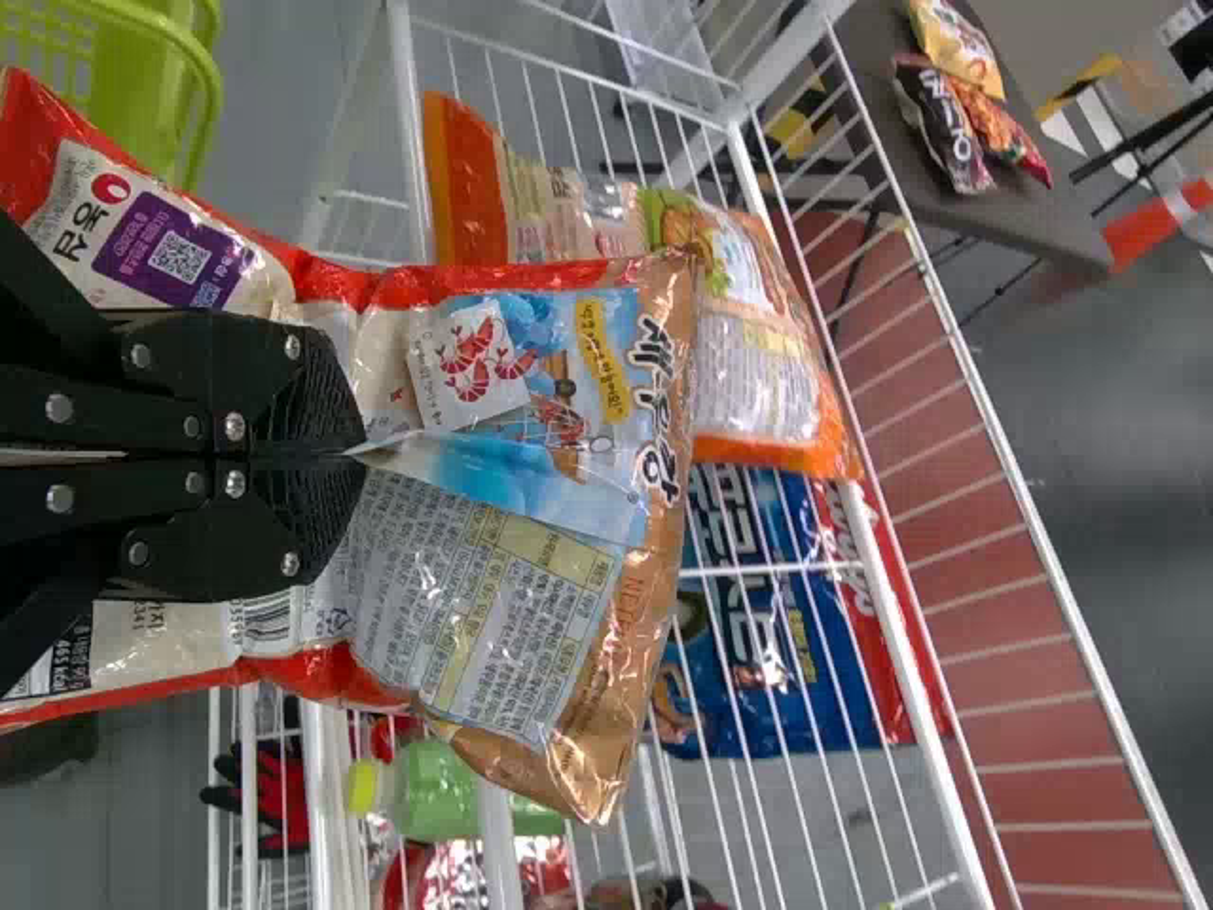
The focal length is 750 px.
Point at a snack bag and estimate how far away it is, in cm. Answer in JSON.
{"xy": [933, 109], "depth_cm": 114.9}
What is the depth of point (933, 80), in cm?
116.2
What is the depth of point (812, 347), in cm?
39.7
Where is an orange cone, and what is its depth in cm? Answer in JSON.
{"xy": [1143, 228], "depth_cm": 353.9}
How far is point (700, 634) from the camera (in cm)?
43.7
